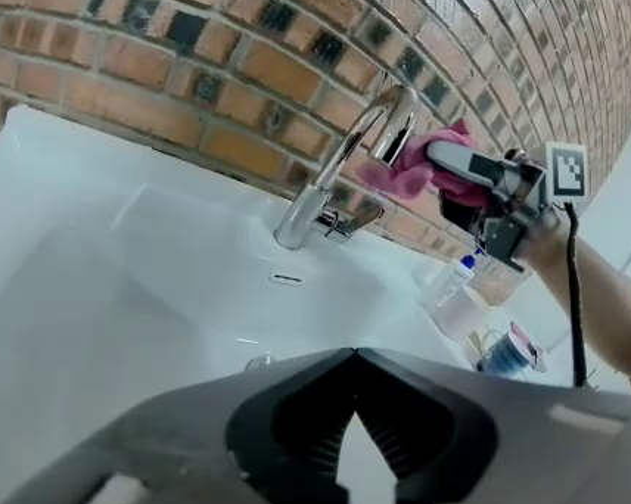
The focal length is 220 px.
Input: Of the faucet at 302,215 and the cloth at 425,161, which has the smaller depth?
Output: The cloth.
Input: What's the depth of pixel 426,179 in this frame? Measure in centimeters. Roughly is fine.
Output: 21 centimeters.
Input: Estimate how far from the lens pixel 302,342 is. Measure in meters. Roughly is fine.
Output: 0.36 meters.
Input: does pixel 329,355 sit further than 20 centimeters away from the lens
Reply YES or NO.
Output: NO.
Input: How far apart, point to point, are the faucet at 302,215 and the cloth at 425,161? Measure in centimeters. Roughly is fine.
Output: 18 centimeters.
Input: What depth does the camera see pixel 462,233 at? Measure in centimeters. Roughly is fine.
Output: 54 centimeters.
